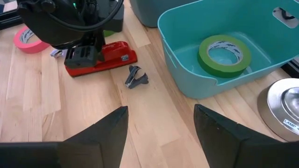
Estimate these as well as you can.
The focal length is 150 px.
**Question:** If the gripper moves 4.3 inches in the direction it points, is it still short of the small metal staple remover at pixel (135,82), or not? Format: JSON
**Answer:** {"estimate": true}

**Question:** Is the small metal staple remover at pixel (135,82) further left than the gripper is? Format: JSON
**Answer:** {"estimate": true}

